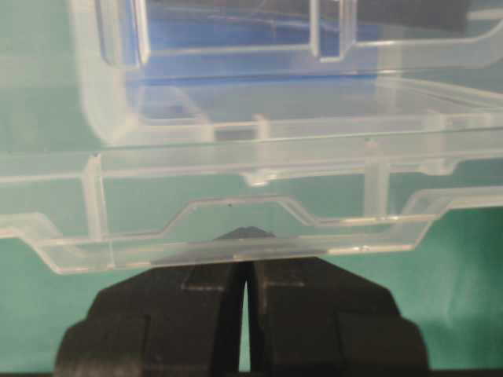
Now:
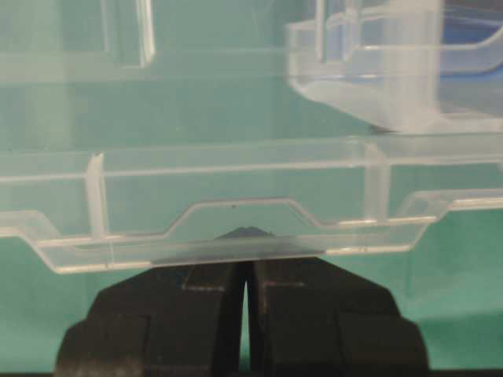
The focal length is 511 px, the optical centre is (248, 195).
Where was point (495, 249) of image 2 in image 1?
[368, 269]
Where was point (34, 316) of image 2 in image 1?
out of view
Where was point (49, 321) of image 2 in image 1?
out of view
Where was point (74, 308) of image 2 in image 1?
out of view
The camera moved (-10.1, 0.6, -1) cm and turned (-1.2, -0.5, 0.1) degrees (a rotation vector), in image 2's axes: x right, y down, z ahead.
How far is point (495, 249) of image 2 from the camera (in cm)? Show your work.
In image 1: (368, 269)
Lens distortion: small
With the camera's turn undone = (368, 269) rotated by (1.2, 0.5, -0.1) degrees = (372, 258)
Disparity in x = 372 - 495 = -123 px
Pixels from centre = 372 - 248 = 124 px
Depth = (focal length × move right - pixels from centre × move ahead) / disparity = (511 × (-10.1) - 124 × (-1)) / (-123) = (-5161.1 - (-124)) / (-123) = -5037.1 / (-123) = 41.0 cm
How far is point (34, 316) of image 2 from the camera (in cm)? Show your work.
In image 1: out of view, so can't triangulate
Depth ≈ 35.5 cm
